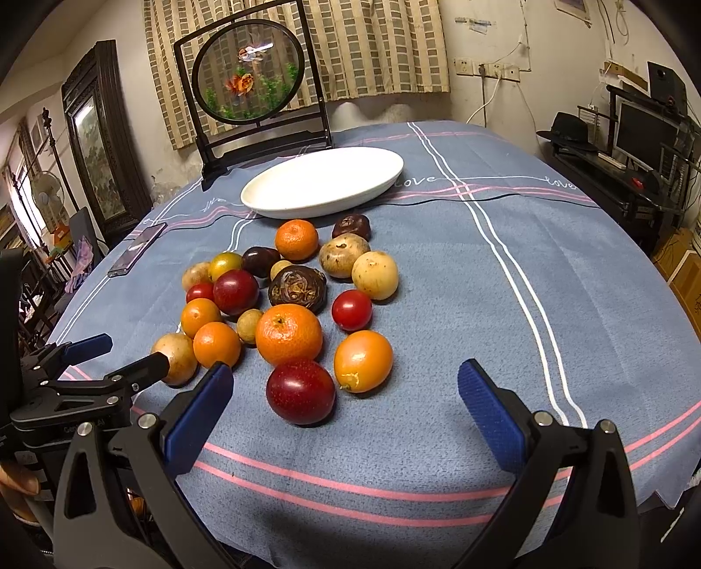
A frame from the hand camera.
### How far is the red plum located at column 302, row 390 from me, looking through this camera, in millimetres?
130 millimetres

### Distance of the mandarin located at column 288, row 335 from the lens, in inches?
6.3 inches

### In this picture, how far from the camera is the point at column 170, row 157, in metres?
1.234 metres

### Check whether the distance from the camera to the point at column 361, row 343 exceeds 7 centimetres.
yes

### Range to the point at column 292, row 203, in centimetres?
38.1 centimetres

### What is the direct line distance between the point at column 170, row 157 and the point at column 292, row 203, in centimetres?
145.5 centimetres

